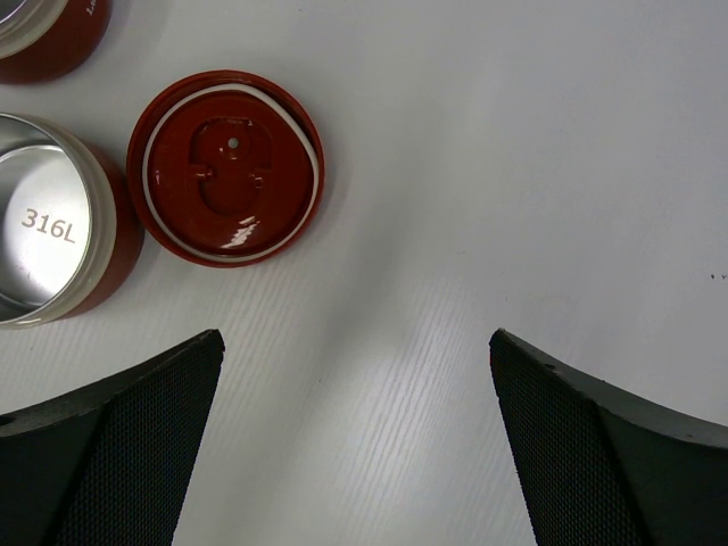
### Which one's closer to the fingers, the steel lunch box cup at (72, 233) or the red lid?
Closer one's the red lid.

